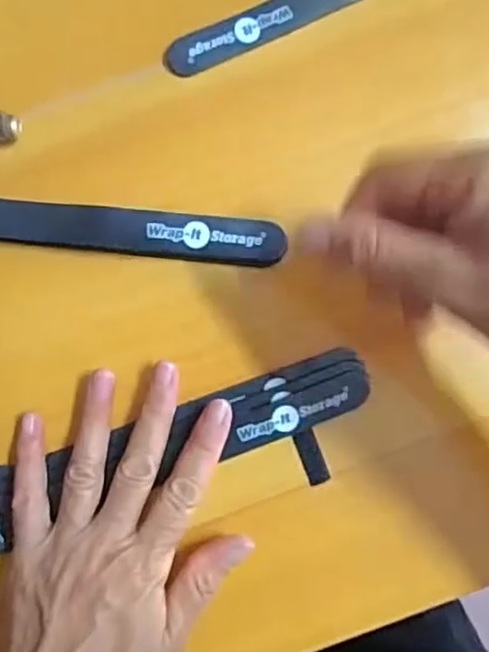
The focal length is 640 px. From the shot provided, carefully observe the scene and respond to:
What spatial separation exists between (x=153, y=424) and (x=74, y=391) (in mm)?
47

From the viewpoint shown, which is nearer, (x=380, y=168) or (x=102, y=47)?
(x=380, y=168)

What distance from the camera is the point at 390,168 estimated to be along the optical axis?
0.828ft

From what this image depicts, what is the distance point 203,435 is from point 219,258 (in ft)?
0.28

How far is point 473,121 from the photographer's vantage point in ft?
1.14

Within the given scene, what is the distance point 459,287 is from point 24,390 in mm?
207

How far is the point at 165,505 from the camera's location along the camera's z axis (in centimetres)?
29.4

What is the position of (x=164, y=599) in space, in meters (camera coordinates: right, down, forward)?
(-0.037, 0.122, 0.286)

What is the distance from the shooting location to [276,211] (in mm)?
339

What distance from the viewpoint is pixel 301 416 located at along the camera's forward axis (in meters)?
0.32

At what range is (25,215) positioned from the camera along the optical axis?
315 millimetres

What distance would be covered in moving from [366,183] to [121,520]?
0.595 ft

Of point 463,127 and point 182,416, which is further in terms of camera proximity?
point 463,127

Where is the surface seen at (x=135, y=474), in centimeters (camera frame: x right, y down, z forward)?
(-5.2, 6.9, 29.5)

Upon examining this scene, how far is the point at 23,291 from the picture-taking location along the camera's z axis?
31.7 cm

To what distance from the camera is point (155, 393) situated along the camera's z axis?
0.30 meters

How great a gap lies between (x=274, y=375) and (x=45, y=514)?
128mm

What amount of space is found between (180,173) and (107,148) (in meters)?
0.04

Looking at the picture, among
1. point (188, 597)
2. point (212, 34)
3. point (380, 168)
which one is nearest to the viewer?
point (380, 168)

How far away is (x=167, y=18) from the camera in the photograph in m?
0.34

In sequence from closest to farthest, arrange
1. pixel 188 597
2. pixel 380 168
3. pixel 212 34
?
1. pixel 380 168
2. pixel 188 597
3. pixel 212 34

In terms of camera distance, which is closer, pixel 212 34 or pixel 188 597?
pixel 188 597

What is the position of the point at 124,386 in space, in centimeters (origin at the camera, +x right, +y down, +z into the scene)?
(-6.1, 3.0, 31.7)
